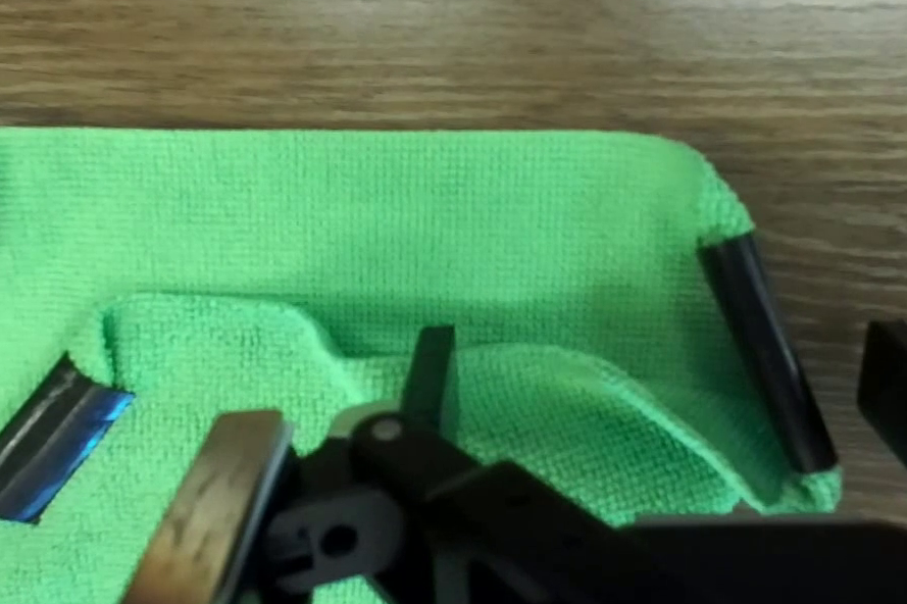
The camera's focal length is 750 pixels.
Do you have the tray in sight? nope
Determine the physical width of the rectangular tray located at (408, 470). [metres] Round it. not in the image
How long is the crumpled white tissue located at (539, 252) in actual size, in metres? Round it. crumpled white tissue not found
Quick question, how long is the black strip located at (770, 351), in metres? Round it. 0.05
